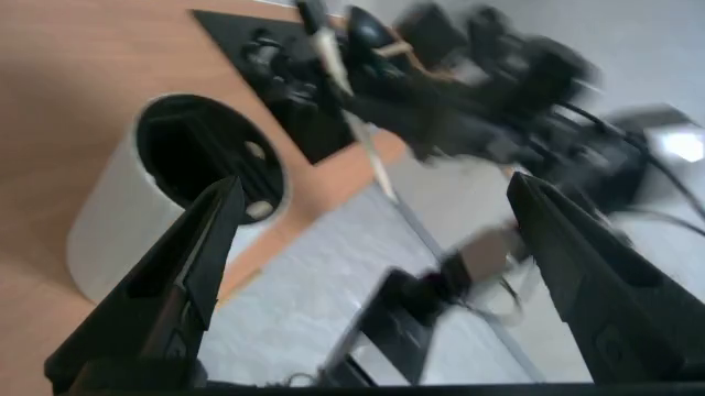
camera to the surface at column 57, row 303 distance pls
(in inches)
roughly 13 in

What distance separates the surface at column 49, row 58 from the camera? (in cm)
roughly 45 cm

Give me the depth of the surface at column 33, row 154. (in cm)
roughly 38 cm

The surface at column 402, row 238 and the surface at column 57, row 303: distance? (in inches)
roughly 84 in

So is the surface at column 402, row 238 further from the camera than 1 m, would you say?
yes

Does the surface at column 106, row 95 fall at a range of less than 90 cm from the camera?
yes

